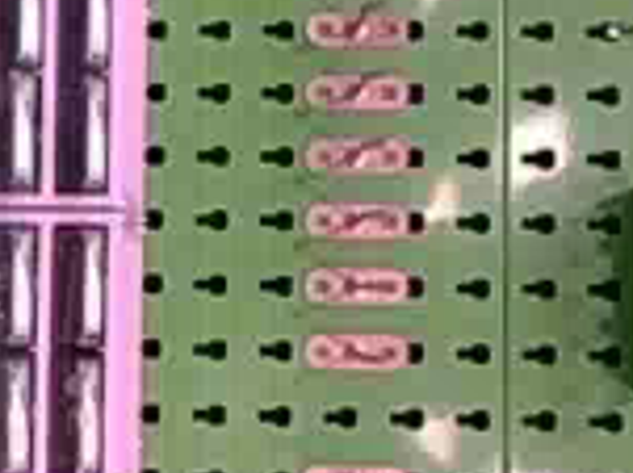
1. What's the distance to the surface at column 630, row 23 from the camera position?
approximately 0.734 m
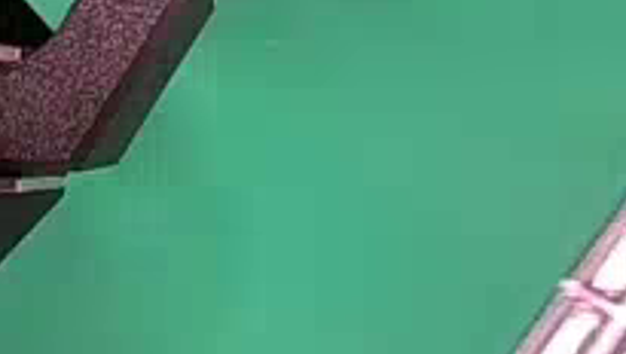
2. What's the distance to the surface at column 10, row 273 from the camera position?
approximately 0.313 m
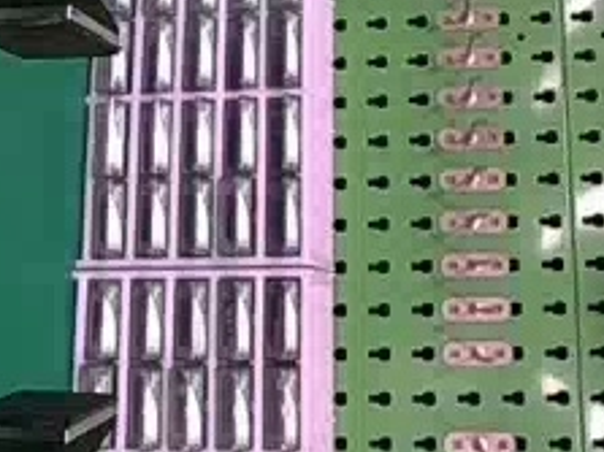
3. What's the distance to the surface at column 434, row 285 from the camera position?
approximately 0.656 m
